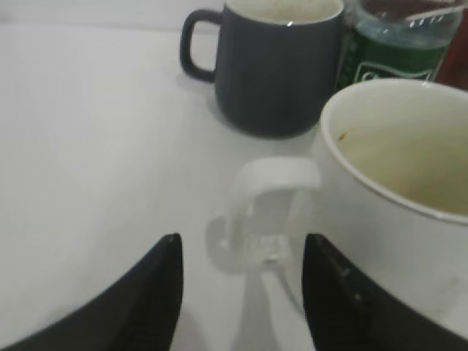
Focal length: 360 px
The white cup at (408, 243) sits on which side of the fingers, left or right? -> Right.
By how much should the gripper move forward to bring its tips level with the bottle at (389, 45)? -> 0.119 m.
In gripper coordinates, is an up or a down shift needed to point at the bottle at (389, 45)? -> Up.
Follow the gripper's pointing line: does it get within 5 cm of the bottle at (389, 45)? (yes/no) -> No.
